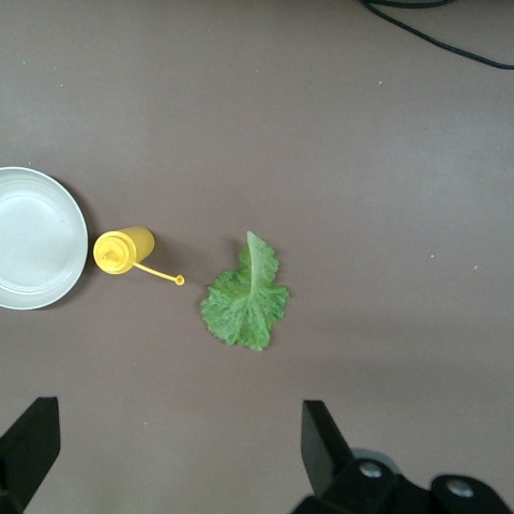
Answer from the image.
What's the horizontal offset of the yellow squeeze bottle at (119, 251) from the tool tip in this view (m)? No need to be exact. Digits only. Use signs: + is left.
+0.08
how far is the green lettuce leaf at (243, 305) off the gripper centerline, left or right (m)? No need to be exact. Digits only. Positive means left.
-0.06
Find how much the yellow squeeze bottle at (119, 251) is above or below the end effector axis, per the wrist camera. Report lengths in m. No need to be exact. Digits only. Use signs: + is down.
-0.04
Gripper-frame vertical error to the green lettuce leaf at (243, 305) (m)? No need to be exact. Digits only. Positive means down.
+0.05
